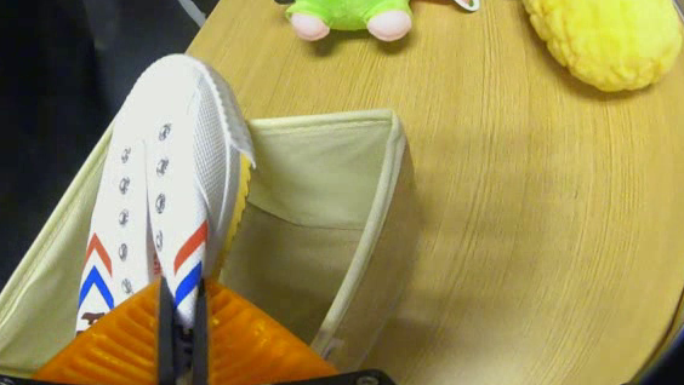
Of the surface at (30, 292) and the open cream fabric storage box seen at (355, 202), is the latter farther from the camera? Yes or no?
Yes
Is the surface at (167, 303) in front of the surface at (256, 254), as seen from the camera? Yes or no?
Yes
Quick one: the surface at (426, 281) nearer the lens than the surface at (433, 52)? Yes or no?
Yes
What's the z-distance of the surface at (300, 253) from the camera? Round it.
0.32 metres
